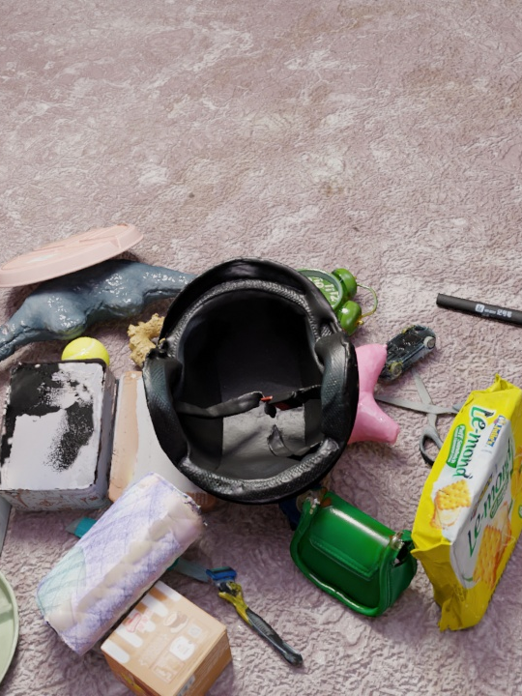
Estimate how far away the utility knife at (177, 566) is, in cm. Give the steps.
Opposite edges: (69, 525), (209, 576)
Actual span across the line of sight ≈ 17.5 cm
Span in pixels = √((209 − 69)² + (576 − 525)²) = 149 px
Focal length ≈ 890 px
Distance from the camera = focal length × actual span / span in pixels = 890 × 17.5 / 149 = 104.5 cm
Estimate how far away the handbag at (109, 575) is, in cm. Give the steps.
Opposite edges: (181, 491), (51, 628)
Actual span across the line of sight ≈ 20.5 cm
Span in pixels = √((181 − 51)² + (628 − 491)²) = 189 px
Distance from the camera = focal length × actual span / span in pixels = 890 × 20.5 / 189 = 96.5 cm
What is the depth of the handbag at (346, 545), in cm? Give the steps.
Opposite edges: (296, 527), (409, 584)
Actual span across the line of sight ≈ 13.6 cm
Span in pixels = √((409 − 296)² + (584 − 527)²) = 127 px
Distance from the camera = focal length × actual span / span in pixels = 890 × 13.6 / 127 = 95.3 cm
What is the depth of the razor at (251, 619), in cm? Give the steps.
Opposite edges: (214, 568), (291, 666)
Actual span across the line of sight ≈ 13.5 cm
Span in pixels = √((291 − 214)² + (666 − 568)²) = 125 px
Distance from the camera = focal length × actual span / span in pixels = 890 × 13.5 / 125 = 96.1 cm
